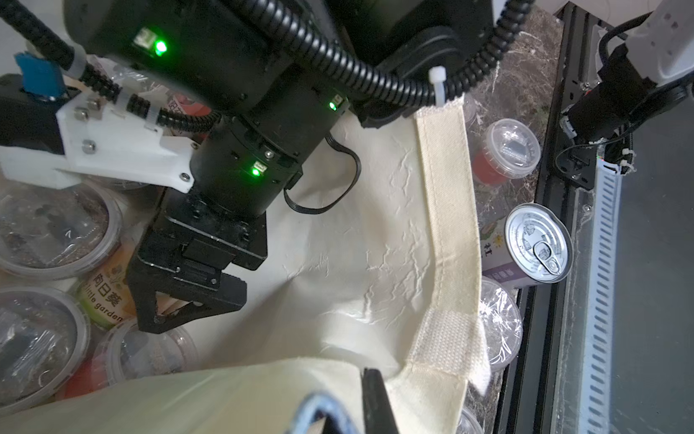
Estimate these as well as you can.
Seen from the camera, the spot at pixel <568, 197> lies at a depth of 39.3 centimetres.
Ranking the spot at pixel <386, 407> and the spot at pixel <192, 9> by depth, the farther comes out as the spot at pixel <192, 9>.
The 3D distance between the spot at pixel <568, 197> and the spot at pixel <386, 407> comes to 45.2 centimetres.
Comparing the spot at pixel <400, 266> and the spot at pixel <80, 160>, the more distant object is the spot at pixel <400, 266>.
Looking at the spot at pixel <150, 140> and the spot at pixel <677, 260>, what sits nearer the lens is the spot at pixel <150, 140>.
